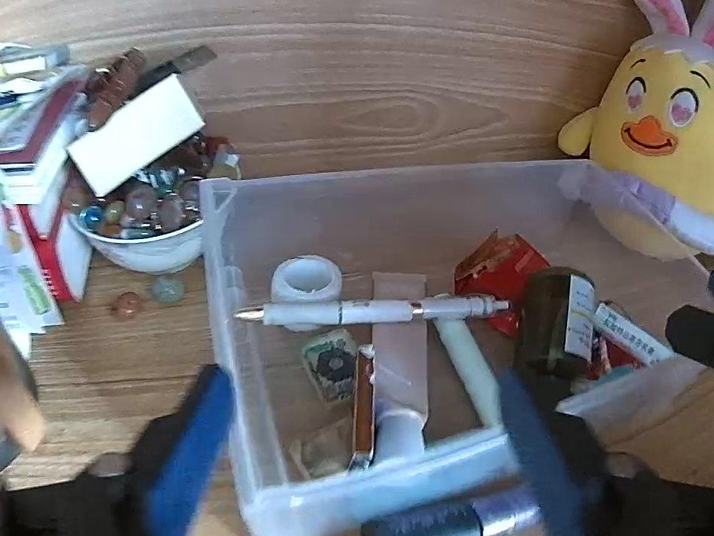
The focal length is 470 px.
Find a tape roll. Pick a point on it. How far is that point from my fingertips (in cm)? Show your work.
Where the fingertips would meet: pixel (366, 374), depth ~ 13.1 cm
Tape roll: pixel (305, 279), depth ~ 24.8 cm
Ahead = object depth - fingertip depth = 24.8 - 13.1 = 11.7 cm
Right of the fingertips ~ -3.3 cm
Down from the fingertips ~ -2.0 cm
Total distance = sqrt(ahead**2 + right**2 + down**2) = sqrt(11.7**2 + (-3.3)**2 + (-2.0)**2) = 12.3 cm
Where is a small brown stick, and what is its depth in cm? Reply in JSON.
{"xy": [362, 407], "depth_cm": 17.3}
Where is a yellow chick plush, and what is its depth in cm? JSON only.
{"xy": [677, 141], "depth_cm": 27.0}
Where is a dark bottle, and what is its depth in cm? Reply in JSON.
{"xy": [555, 320], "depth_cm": 21.4}
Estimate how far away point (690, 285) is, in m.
0.224
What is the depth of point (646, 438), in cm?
21.6
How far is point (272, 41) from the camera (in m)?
0.278
